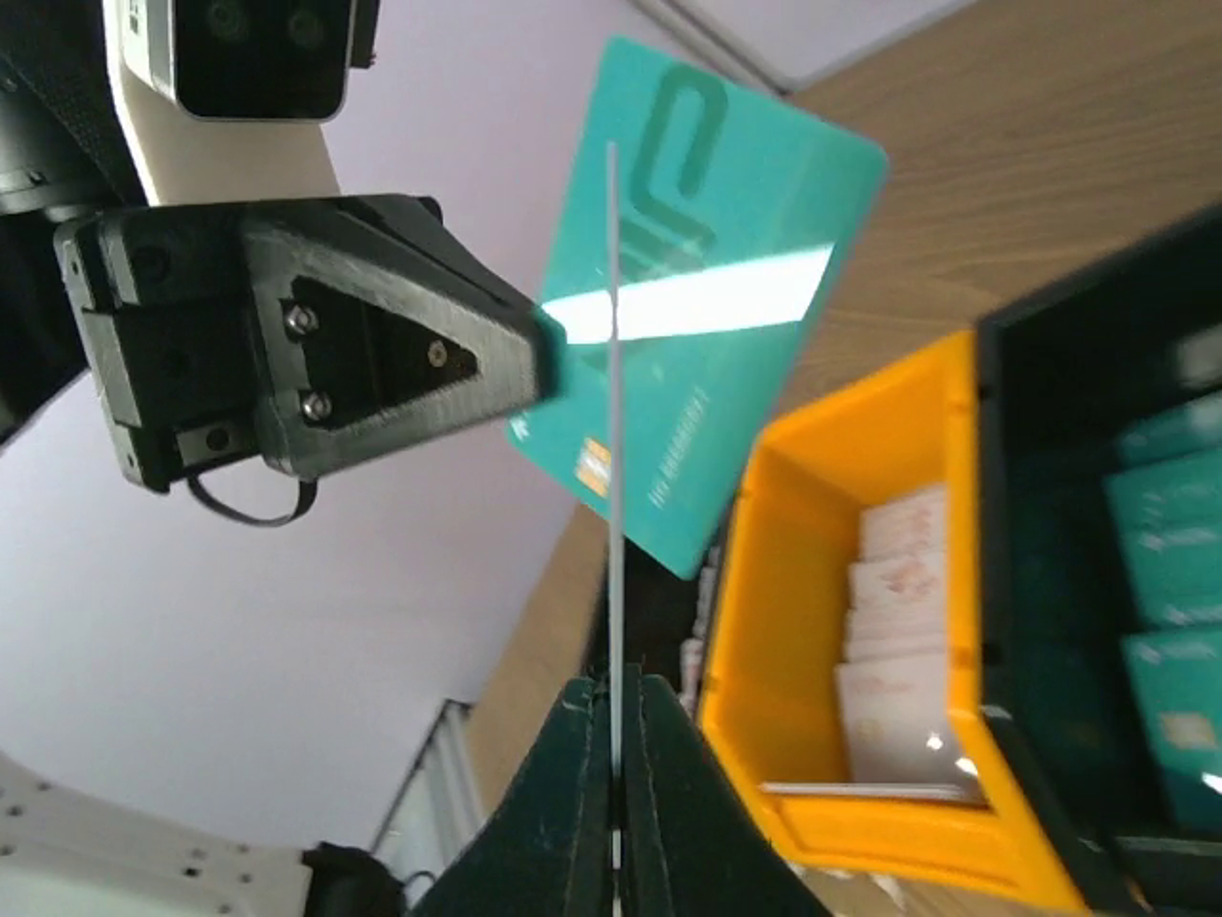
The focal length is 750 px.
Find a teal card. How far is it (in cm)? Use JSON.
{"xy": [745, 191], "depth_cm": 11.5}
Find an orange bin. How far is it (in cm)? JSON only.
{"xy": [892, 434], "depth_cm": 31.5}
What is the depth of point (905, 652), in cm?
30.3
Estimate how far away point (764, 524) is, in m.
0.335
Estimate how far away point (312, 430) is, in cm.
17.8
